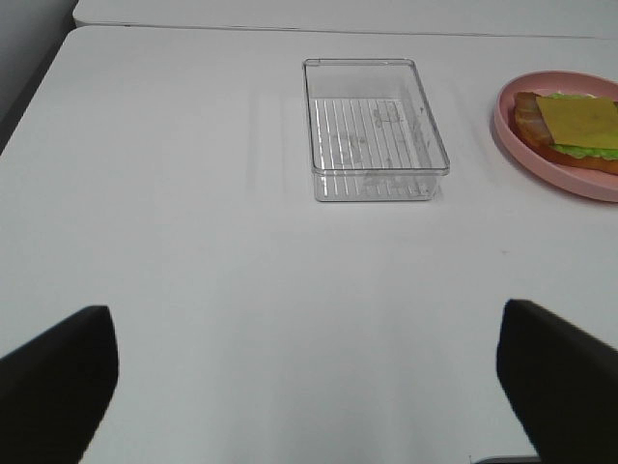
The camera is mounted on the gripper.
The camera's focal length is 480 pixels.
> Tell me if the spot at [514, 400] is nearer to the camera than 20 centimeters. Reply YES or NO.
YES.
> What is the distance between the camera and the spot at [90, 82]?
I'd say 59.0 centimeters.
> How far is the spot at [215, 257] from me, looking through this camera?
43.0 centimeters.
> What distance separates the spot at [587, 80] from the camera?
Maybe 60.0 centimeters.
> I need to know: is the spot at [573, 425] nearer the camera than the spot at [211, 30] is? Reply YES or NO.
YES.
